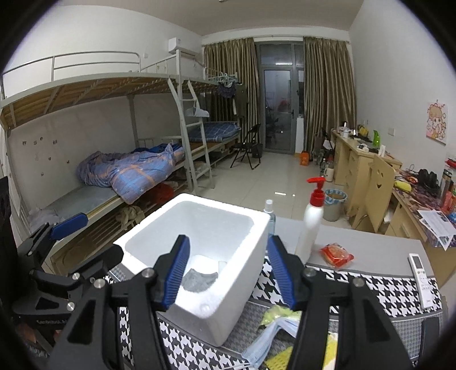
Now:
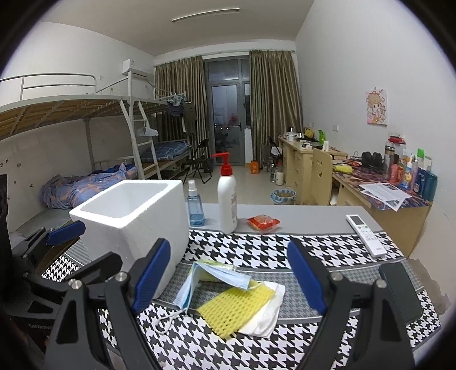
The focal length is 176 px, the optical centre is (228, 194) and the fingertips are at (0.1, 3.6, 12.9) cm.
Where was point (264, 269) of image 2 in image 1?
[334, 316]
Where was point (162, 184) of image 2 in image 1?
[243, 217]
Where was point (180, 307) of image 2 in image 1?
[249, 361]
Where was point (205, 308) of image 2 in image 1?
[274, 361]
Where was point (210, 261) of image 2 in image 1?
[283, 306]
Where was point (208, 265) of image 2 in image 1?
[287, 319]
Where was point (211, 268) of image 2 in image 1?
[288, 323]
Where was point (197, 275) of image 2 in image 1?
[274, 333]
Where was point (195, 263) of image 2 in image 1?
[275, 319]
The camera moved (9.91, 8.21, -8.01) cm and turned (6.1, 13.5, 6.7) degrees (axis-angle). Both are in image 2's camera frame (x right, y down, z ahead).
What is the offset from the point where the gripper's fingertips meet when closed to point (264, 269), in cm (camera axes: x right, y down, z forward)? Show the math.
Match in image 1: (334, 316)
Lens distortion: too large to triangulate
Depth ≈ 31.9 cm
Right of the camera ≈ 7.1 cm
Down from the camera ≈ 14.9 cm
Offset = (right, down, depth) - fingertips = (7.1, 14.9, 31.9) - (0.1, 3.6, 12.9) = (7.0, 11.3, 19.0) cm
If I closed now, would that point be between the fingertips? no
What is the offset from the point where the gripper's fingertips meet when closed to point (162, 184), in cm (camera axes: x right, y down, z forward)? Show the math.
Match in image 1: (243, 217)
Lens distortion: small
With the camera's turn undone = (243, 217) rotated by (-6.1, -13.5, -6.7) degrees = (205, 237)
Parallax in y = 237 - 184 = 53 px
Pixels from centre = 237 - 194 = 43 px
Depth = (focal length · move down - pixels from centre · move ahead) / parallax = (176 · 8.21 - 43 · (-8.01)) / 53 = (1444.96 - (-344.43)) / 53 = 1789.39 / 53 = 33.8 cm
Right of the camera ≈ -13.4 cm
Down from the camera ≈ -2.0 cm
Offset = (right, down, depth) - fingertips = (-13.4, -2.0, 33.8) - (0.1, 3.6, 12.9) = (-13.5, -5.6, 20.9) cm
If I closed now, would that point be between the fingertips? no
